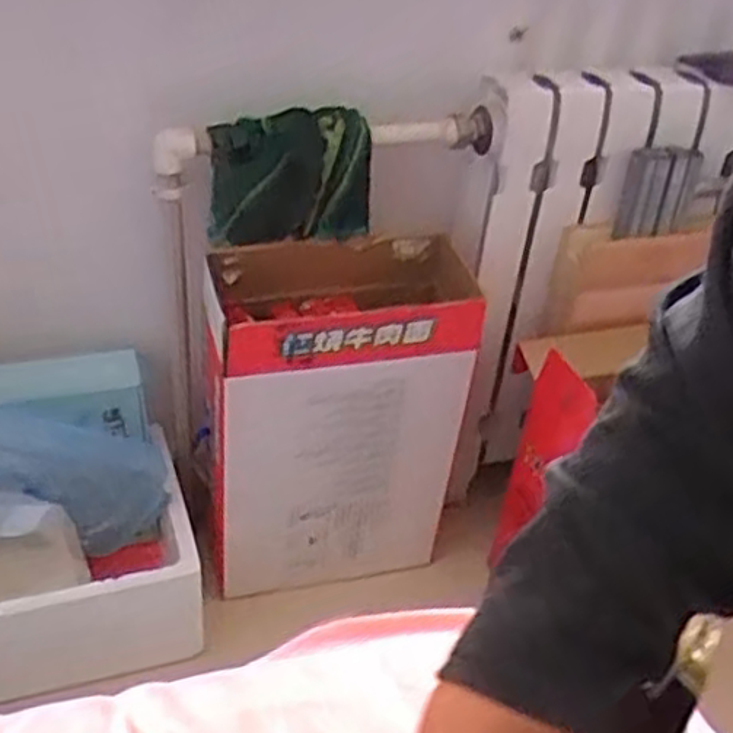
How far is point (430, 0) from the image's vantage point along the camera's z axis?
1.01 meters

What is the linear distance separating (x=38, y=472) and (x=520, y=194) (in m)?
0.69

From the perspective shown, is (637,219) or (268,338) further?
(637,219)

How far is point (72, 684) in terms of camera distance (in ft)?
3.92

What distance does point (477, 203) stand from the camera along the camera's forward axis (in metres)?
1.22

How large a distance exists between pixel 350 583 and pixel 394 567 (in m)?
0.07

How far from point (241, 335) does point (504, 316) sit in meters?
0.44

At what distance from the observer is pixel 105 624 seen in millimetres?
1129

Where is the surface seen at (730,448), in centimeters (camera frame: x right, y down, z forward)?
(14.9, 3.4, 38.3)

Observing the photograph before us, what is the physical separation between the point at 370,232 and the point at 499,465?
510 millimetres

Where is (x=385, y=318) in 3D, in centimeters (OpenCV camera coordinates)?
(2.1, -5.5, 106.1)

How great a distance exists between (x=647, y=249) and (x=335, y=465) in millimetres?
501

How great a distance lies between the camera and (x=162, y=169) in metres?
1.09

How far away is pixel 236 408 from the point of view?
106.8 cm

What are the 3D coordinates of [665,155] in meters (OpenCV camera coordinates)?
(0.381, -0.269, 1.207)

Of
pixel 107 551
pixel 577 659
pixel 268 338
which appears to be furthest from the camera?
pixel 107 551

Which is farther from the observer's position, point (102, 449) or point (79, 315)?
point (79, 315)

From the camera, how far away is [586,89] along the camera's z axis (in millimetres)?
1160

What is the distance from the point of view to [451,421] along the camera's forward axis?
123.4 cm

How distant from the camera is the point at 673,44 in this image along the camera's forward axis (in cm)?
124.6

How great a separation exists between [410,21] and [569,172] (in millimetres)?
303

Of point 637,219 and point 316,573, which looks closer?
point 637,219

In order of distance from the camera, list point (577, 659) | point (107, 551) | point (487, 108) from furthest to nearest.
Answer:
point (107, 551)
point (487, 108)
point (577, 659)
